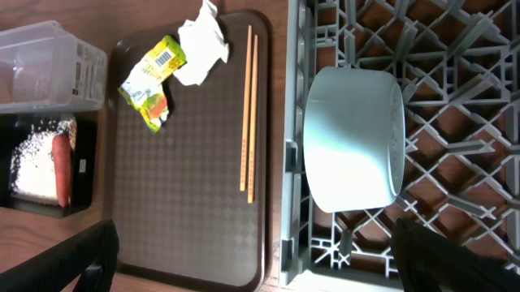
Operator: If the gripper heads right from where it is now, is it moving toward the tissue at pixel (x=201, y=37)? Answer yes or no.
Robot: No
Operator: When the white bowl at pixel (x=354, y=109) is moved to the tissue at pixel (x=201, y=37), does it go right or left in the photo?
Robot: Left
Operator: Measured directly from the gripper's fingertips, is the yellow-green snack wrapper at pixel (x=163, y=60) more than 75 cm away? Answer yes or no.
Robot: No
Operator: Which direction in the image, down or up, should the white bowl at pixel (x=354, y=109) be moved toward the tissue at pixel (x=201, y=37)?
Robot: Up
